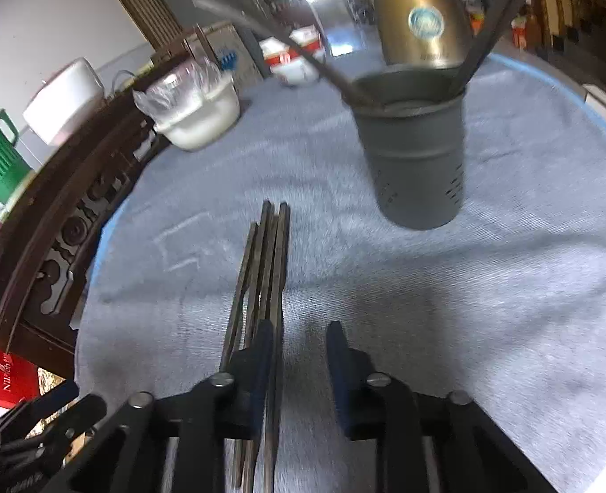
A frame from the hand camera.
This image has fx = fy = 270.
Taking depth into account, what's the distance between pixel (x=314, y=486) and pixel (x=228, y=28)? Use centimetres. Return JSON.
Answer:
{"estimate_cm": 269.0}
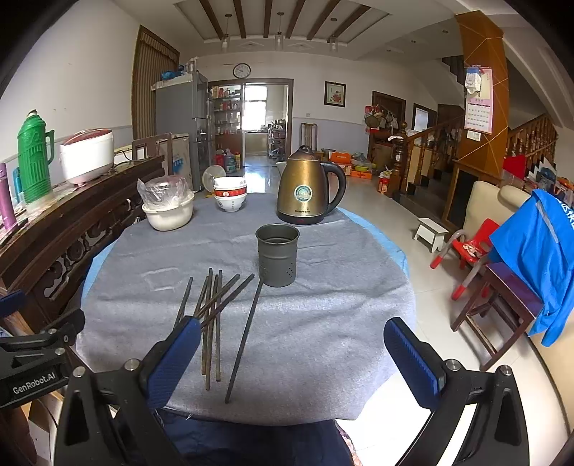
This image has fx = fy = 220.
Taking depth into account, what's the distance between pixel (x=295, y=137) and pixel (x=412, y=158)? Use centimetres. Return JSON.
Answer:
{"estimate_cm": 258.0}
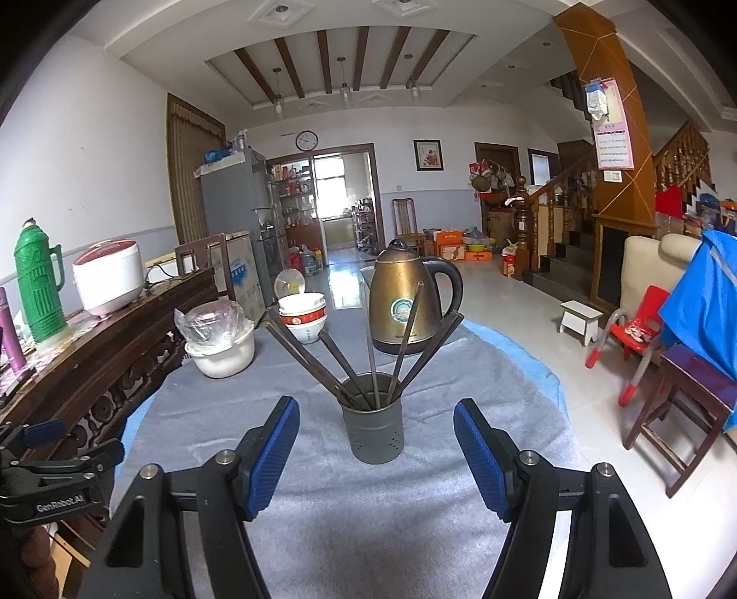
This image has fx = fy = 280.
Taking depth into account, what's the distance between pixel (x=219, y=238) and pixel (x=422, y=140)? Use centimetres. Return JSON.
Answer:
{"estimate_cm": 403.3}
